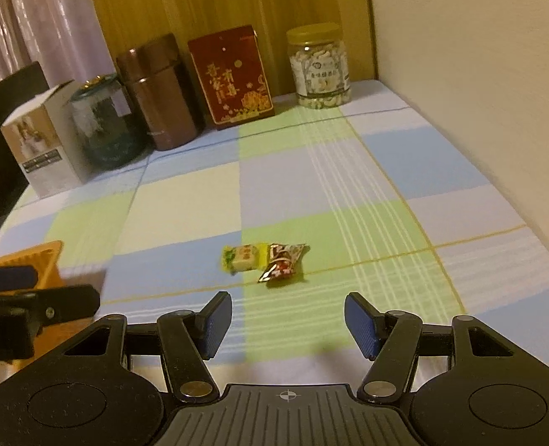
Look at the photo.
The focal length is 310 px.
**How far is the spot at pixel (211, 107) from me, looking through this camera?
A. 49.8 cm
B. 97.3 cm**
A

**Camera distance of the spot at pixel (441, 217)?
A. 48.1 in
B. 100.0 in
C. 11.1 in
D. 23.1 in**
C

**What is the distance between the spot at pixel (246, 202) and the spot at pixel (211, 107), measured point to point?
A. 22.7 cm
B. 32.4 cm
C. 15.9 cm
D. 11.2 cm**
A

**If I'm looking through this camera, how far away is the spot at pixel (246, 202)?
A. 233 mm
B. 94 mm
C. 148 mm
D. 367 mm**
D

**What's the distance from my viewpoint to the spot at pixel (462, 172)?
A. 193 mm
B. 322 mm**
B

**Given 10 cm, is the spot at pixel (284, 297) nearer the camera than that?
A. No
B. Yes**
A

